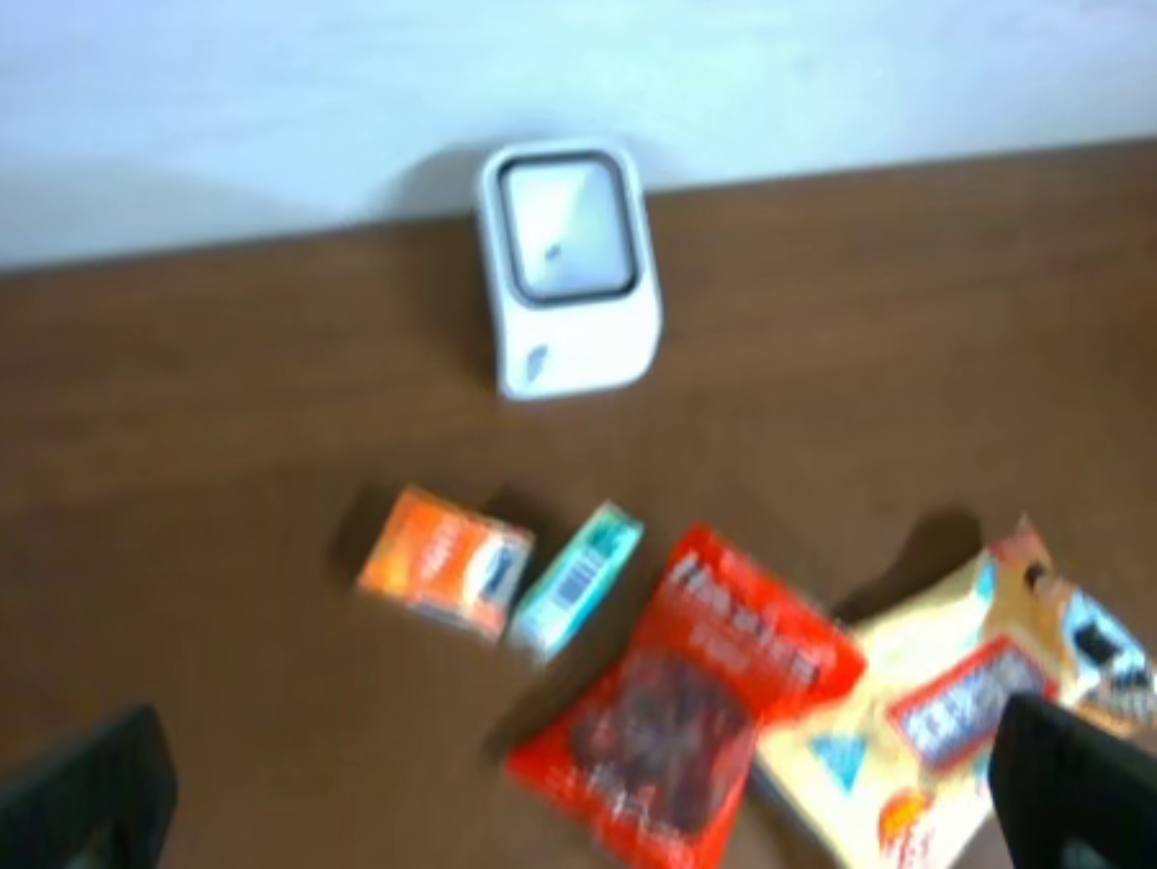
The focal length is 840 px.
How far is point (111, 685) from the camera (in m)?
0.404
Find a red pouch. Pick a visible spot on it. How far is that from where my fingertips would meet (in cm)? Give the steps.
Where the fingertips would meet: at (580, 744), depth ≈ 9.5 cm
Red pouch: at (736, 656), depth ≈ 40.6 cm
Forward = object depth - fingertip depth = 40.6 - 9.5 = 31.1 cm
Right of the fingertips ≈ 7.3 cm
Down from the fingertips ≈ 6.7 cm
Total distance = √(forward² + right² + down²) = √(31.1² + 7.3² + 6.7²) = 32.6 cm
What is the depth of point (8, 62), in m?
0.376
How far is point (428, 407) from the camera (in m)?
0.487
